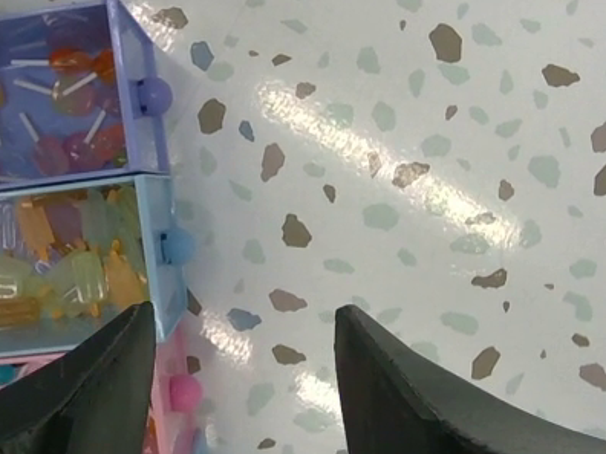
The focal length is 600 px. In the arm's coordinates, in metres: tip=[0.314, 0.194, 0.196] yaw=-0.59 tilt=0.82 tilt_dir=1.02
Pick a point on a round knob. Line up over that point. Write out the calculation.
Round knob: at (155, 97)
Going straight down, the gripper lands at: (260, 259)
Gap right in the picture ≈ -0.048 m
Gap up in the picture ≈ 0.081 m
Picture right, in the arm's axes = (cos(yaw), sin(yaw)) = (cos(-0.59), sin(-0.59)) = (0.831, -0.556)
Picture up, in the arm's axes = (-sin(yaw), cos(yaw)) = (0.556, 0.831)
Move = gap right · picture right + gap up · picture up = -0.048 · (0.831, -0.556) + 0.081 · (0.556, 0.831) = (0.005, 0.094) m
Goal = tip + move = (0.314, 0.194) + (0.005, 0.094) = (0.319, 0.288) m
Length of the move = √(0.005² + 0.094²) = 0.094 m
Lined up before the move (within 0.02 m)? 0.094 ≥ 0.02, so no
